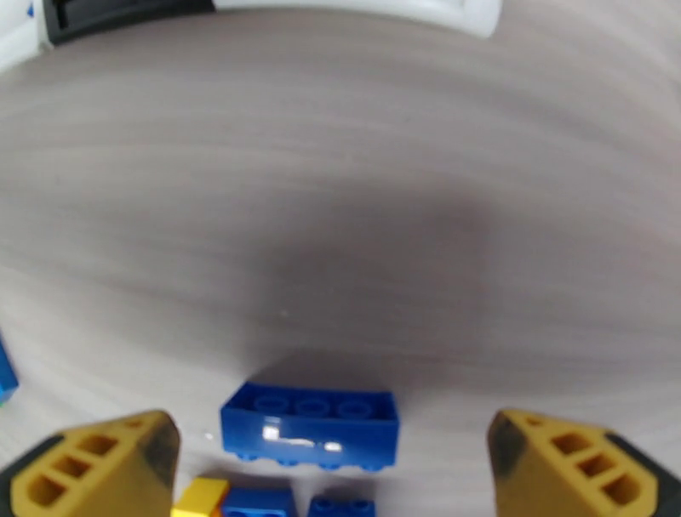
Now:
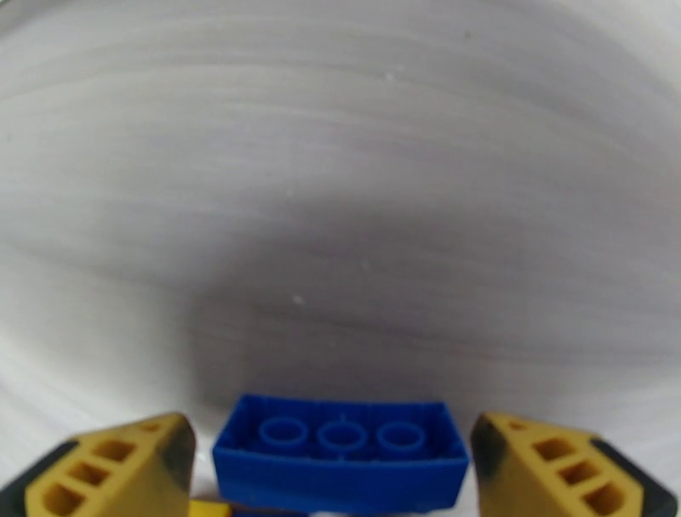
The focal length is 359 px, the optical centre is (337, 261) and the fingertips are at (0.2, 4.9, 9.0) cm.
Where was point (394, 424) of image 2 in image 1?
[351, 403]
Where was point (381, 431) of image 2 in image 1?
[341, 406]
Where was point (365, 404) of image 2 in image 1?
[332, 391]
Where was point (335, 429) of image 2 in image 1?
[308, 404]
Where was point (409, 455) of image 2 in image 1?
[358, 418]
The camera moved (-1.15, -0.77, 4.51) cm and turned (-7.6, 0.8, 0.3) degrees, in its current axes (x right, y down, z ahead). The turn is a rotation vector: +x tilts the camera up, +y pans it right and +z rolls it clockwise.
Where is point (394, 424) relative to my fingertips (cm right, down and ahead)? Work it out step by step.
Match in image 1: (351, 403)
Lens distortion: small
With the camera's turn undone = (351, 403) rotated by (7.6, -0.8, -0.3) degrees = (346, 350)
Shift in y = 350 - 424 = -74 px
Pixels from centre = 350 - 261 = 89 px
Depth = (focal length * move down - pixels from centre * move ahead) / shift = (359 * (-0.77) - 89 * 4.51) / (-74) = (-276.43 - 401.39) / (-74) = -677.82 / (-74) = 9.2 cm
Right of the camera ~ 1.6 cm
Down from the camera ~ 4.6 cm
From the fingertips = (right, down, depth) - fingertips = (1.6, 4.6, 9.2) - (0.2, 4.9, 9.0) = (1.4, -0.3, 0.2) cm
Between the fingers? yes
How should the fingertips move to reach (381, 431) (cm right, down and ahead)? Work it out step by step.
Match in image 1: (341, 406)
Lens distortion: small
With the camera's turn undone = (341, 406) rotated by (7.6, -0.8, -0.3) degrees = (337, 353)
Shift in y = 353 - 431 = -78 px
Pixels from centre = 353 - 261 = 92 px
Depth = (focal length * move down - pixels from centre * move ahead) / shift = (359 * (-0.77) - 92 * 4.51) / (-78) = (-276.43 - 414.92) / (-78) = -691.35 / (-78) = 8.9 cm
Right of the camera ~ 1.2 cm
Down from the camera ~ 4.7 cm
From the fingertips = (right, down, depth) - fingertips = (1.2, 4.7, 8.9) - (0.2, 4.9, 9.0) = (1.0, -0.2, -0.1) cm
Between the fingers? yes
